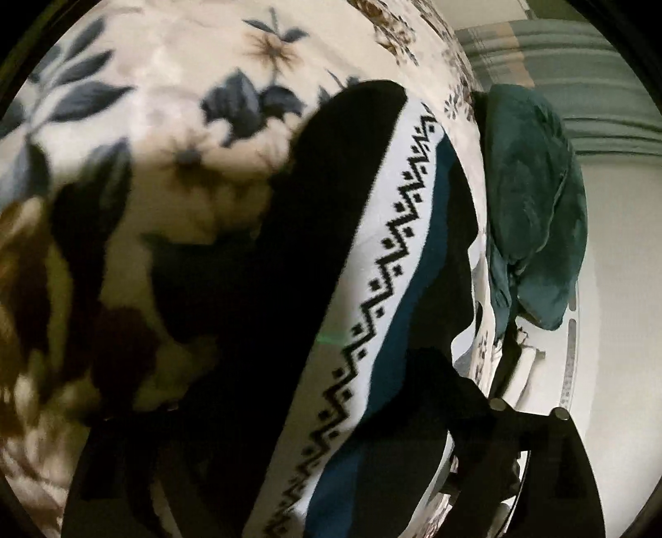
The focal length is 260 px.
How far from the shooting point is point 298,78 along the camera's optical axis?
0.10 meters

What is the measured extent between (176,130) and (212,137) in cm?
1.5

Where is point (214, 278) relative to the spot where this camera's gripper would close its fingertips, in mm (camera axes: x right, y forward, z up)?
(-41, -50, 35)

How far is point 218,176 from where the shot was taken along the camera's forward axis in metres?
0.08

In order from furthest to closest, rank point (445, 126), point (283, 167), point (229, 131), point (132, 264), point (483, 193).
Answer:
1. point (483, 193)
2. point (445, 126)
3. point (283, 167)
4. point (229, 131)
5. point (132, 264)

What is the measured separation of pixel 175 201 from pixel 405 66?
293 mm

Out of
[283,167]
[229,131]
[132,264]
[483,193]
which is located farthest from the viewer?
[483,193]

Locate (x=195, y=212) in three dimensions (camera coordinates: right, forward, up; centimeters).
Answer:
(-4.8, 7.6, 2.3)

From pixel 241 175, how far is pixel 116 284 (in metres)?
0.06

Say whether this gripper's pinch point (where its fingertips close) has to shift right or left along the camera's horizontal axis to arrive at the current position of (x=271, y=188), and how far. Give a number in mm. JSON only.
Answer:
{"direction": "left", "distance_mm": 25}

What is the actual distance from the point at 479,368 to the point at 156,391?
562mm

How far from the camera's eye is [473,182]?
378 millimetres

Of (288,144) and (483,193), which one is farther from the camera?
(483,193)

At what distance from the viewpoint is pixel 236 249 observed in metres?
0.09

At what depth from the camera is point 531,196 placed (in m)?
0.44

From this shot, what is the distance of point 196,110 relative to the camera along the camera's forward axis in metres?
0.07

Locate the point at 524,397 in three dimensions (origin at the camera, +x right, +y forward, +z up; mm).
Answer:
(604, 569, -375)

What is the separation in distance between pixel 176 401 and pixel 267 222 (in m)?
0.08

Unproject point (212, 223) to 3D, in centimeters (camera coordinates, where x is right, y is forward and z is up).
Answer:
(-4.3, 8.1, 2.0)

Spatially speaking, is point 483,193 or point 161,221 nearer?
point 161,221

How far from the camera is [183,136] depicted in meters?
0.07

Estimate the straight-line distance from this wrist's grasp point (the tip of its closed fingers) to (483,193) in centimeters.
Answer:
48.1

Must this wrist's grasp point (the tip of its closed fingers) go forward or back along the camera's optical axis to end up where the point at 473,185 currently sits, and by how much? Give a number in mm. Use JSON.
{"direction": "forward", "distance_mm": 248}

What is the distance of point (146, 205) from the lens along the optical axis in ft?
0.20

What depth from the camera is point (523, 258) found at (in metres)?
0.50

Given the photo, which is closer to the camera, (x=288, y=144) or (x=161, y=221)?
(x=161, y=221)
